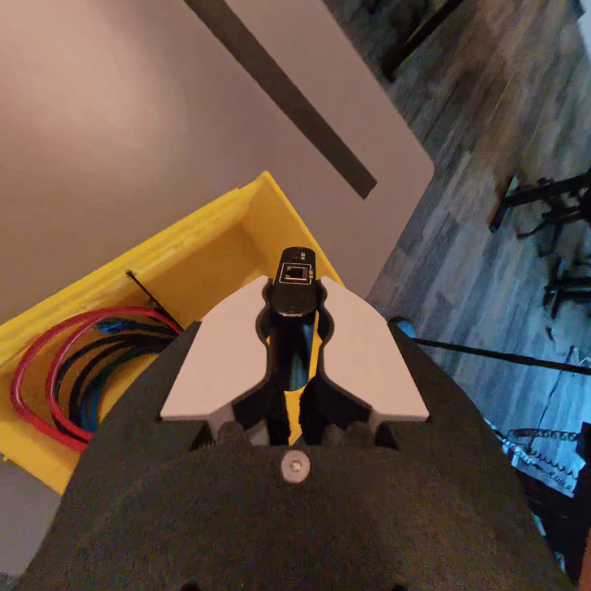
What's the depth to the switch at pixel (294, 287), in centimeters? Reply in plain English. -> The depth of the switch at pixel (294, 287) is 12.5 cm.
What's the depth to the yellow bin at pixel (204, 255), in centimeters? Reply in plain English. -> The depth of the yellow bin at pixel (204, 255) is 29.3 cm.
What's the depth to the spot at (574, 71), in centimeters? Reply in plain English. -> The depth of the spot at (574, 71) is 259.8 cm.
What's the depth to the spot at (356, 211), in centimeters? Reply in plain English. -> The depth of the spot at (356, 211) is 40.0 cm.
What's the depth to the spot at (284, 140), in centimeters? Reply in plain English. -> The depth of the spot at (284, 140) is 34.5 cm.
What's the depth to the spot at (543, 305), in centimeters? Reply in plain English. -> The depth of the spot at (543, 305) is 221.4 cm.
